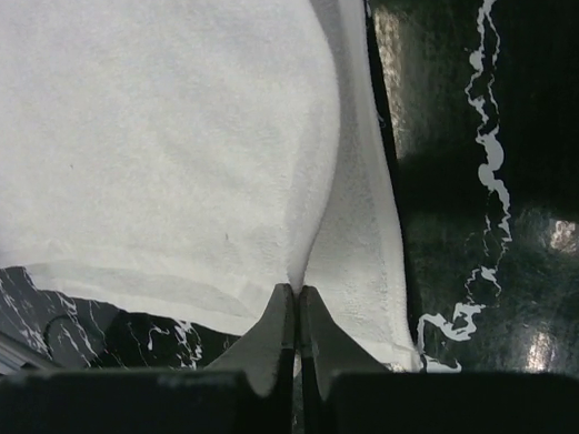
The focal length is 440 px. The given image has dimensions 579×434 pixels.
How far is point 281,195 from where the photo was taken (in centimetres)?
17.8

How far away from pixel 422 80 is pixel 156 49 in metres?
0.107

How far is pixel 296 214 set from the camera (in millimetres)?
179

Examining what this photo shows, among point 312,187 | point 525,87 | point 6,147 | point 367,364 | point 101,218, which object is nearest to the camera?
point 367,364

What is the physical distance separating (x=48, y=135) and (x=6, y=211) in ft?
0.378

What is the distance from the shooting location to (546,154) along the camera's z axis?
0.120 metres

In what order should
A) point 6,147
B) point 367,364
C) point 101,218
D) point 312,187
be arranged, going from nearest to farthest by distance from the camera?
1. point 367,364
2. point 312,187
3. point 101,218
4. point 6,147

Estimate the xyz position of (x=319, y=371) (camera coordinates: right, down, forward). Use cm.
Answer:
(0.5, 2.8, 7.7)

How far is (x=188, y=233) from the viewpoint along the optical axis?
22.4 centimetres

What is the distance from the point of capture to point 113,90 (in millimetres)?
202

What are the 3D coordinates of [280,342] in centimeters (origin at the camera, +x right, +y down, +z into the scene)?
(-0.2, 2.7, 9.3)

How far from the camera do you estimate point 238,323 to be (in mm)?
244

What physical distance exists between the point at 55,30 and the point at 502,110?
0.637 feet

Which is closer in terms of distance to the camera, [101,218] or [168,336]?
[101,218]

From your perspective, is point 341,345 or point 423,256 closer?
point 341,345

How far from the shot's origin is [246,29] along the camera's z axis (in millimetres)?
151

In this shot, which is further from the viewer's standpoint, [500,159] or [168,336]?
[168,336]

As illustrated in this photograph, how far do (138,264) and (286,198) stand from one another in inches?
5.26

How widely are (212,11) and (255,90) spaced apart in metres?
0.029

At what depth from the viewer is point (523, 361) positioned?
0.514 feet

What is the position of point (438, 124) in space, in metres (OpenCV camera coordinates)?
(0.045, -0.028, 0.133)

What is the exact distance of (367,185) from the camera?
155 millimetres

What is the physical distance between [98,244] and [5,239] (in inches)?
4.83
